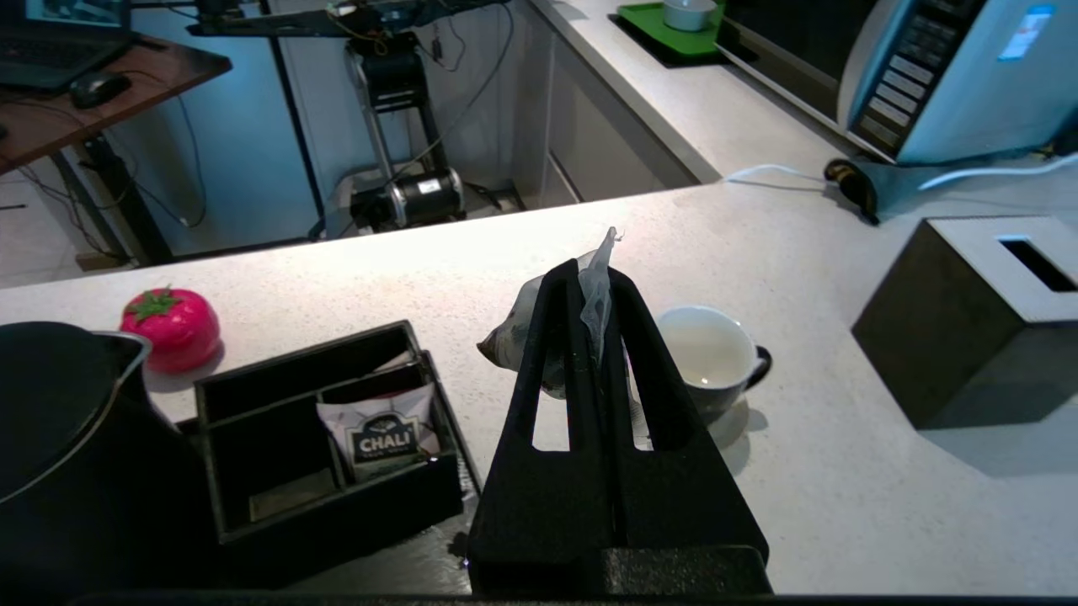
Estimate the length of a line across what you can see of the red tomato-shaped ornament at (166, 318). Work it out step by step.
Real size ≈ 8.3 cm
Edges: (146, 291), (203, 366)
Size in the image = √((203 − 146)² + (366 − 291)²) = 94 px
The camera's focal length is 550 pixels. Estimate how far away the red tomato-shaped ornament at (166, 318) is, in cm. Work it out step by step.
Distance from the camera = focal length × real size / size in the image = 550 × 8.3 / 94 = 48.6 cm
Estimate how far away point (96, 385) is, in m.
0.287
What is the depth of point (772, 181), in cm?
77.3
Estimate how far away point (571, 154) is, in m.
1.384
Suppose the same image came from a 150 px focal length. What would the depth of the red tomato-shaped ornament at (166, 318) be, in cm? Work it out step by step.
Distance from the camera = focal length × real size / size in the image = 150 × 8.3 / 94 = 13.2 cm
